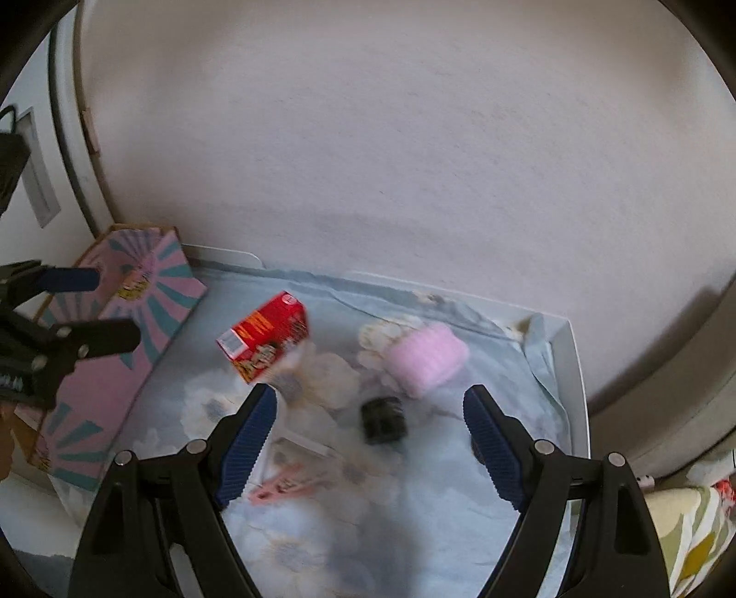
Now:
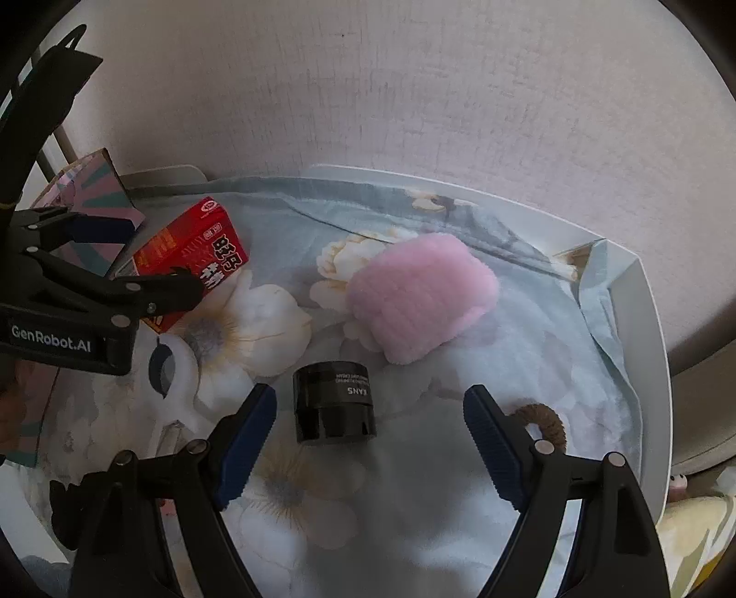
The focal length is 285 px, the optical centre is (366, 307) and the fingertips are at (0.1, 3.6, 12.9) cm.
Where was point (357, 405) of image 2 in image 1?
[398, 418]
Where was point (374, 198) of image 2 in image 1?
[392, 295]
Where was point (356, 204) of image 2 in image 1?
[379, 297]
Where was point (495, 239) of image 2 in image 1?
[468, 321]
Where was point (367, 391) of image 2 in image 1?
[402, 411]
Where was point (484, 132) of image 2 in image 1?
[464, 257]
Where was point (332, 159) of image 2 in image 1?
[365, 268]
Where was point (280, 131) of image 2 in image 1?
[329, 244]
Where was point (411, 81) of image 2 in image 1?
[421, 227]
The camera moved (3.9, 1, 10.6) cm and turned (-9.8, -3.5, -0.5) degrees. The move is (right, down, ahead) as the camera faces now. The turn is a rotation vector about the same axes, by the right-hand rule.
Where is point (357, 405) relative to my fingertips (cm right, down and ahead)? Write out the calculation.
Same point in image 1: (398, 418)
Lens distortion: small
Without the rotation = (398, 418) rotated by (9.8, 3.5, 0.5) degrees = (413, 366)
Shift in x = 413 − 357 = 56 px
Pixels from centre = 413 − 366 = 47 px
Depth = (focal length × move right − pixels from centre × move ahead) / shift = (285 × 3.9 − 47 × 10.6) / 56 = (1111.5 − 498.2) / 56 = 613.3 / 56 = 11.0 cm
Right of the camera ≈ -0.4 cm
Down from the camera ≈ 3.9 cm
Offset = (right, down, depth) − fingertips = (-0.4, 3.9, 11.0) − (0.1, 3.6, 12.9) = (-0.5, 0.3, -1.9) cm
Is that point where the fingertips would close? yes
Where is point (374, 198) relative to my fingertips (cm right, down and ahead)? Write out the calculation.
Same point in image 1: (392, 295)
Lens distortion: too large to triangulate
Estimated depth ≈ 18.0 cm
Right of the camera ≈ 0.5 cm
Down from the camera ≈ -7.3 cm
Offset = (right, down, depth) − fingertips = (0.5, -7.3, 18.0) − (0.1, 3.6, 12.9) = (0.4, -10.9, 5.1) cm
Is that point where the fingertips would close? no
